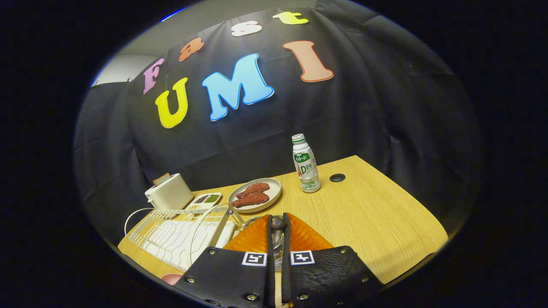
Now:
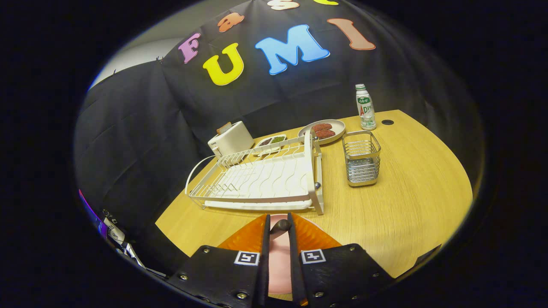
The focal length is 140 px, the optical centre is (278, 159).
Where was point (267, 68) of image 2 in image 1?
[208, 112]
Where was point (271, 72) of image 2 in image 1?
[212, 117]
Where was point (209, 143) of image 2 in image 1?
[146, 194]
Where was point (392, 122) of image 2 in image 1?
[343, 177]
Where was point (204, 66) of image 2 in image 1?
[156, 101]
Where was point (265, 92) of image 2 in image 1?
[204, 140]
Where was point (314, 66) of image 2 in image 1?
[256, 108]
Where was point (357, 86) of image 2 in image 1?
[293, 138]
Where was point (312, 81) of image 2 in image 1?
[251, 130]
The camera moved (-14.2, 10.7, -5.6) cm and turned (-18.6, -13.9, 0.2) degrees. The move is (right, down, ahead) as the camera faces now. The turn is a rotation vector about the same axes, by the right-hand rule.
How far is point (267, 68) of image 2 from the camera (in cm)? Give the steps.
Same point in image 1: (208, 112)
Lens distortion: too large to triangulate
Depth by eye ≈ 58.5 cm
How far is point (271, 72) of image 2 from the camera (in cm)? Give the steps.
Same point in image 1: (212, 117)
Lens distortion: too large to triangulate
Depth by eye ≈ 59.3 cm
